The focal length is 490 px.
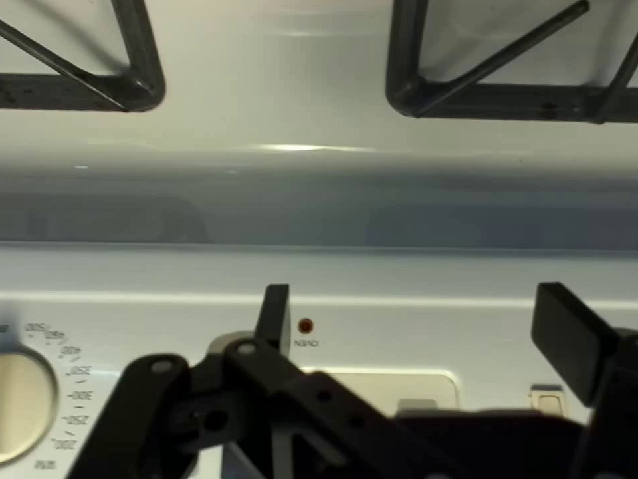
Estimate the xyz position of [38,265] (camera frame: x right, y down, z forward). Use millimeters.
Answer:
(-145, 13, 253)

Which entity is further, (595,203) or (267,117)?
(595,203)

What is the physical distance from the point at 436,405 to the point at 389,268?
0.07 meters

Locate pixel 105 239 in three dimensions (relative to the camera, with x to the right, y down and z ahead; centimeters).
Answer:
(-17.9, 0.0, 41.1)

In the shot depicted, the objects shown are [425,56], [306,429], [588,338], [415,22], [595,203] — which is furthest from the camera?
[595,203]

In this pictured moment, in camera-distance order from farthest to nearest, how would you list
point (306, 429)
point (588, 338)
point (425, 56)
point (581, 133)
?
point (581, 133) → point (425, 56) → point (588, 338) → point (306, 429)

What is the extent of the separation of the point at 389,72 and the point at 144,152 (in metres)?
0.18

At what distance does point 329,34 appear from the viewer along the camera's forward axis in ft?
0.95

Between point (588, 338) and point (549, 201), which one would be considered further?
point (549, 201)

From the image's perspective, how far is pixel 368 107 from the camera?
0.32 meters

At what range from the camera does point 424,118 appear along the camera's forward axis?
0.32 metres

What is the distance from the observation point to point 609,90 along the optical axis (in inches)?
11.32

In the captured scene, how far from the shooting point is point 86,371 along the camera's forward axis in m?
0.23

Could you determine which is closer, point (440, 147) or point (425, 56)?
point (425, 56)

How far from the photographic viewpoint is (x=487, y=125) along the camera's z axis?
328mm

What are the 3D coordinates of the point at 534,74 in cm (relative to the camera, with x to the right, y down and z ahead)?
(13.9, -10.6, 31.4)

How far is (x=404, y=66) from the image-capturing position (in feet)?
0.99

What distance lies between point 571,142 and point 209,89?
247 mm

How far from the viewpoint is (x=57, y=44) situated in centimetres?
30.9

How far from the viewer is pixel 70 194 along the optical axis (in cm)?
38.4

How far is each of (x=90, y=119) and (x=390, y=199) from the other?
0.717 ft

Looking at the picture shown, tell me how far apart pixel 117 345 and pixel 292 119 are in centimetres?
18.1

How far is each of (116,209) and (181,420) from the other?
1.045 ft
